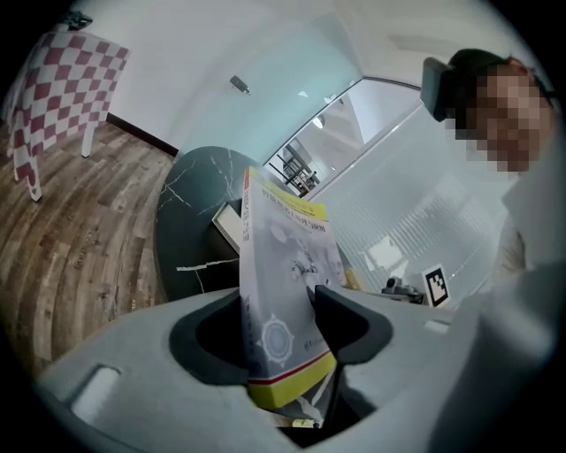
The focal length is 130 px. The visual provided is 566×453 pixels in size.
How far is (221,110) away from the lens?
0.994 metres

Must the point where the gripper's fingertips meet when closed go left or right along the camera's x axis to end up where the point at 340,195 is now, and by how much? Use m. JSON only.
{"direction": "right", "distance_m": 0.396}

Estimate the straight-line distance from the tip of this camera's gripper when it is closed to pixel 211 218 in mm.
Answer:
118

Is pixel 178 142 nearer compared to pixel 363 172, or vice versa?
pixel 363 172

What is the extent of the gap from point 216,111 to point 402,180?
163.8 cm

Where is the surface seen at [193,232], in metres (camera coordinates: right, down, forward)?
(-0.089, 0.009, 0.119)

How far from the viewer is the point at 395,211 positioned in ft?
2.075

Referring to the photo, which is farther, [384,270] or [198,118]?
[198,118]

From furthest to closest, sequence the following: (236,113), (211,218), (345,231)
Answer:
(236,113) > (345,231) > (211,218)

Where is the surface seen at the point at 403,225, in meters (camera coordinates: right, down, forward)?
(0.669, 0.010, 0.589)

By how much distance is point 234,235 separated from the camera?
14.9cm

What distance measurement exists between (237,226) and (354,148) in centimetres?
280.8

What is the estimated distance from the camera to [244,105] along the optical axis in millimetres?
1041

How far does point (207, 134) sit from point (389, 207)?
5.538ft

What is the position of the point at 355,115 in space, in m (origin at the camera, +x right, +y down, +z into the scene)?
(1.197, -1.764, 1.660)

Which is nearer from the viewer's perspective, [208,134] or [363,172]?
[363,172]

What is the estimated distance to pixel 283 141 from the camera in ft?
4.930

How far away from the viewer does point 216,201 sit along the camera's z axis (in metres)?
0.176

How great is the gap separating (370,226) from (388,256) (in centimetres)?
20.1

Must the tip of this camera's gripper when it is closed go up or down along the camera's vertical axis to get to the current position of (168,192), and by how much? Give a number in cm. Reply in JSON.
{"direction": "up", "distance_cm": 8.8}

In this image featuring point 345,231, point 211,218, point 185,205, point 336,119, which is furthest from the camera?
point 336,119

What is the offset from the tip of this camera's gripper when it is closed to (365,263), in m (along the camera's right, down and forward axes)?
(0.459, 0.171, 0.553)

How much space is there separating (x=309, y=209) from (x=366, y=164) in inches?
35.20

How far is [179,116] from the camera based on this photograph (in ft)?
2.829

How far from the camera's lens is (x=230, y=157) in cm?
33.2

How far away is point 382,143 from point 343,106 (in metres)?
1.650

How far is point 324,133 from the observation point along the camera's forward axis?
220.9 cm
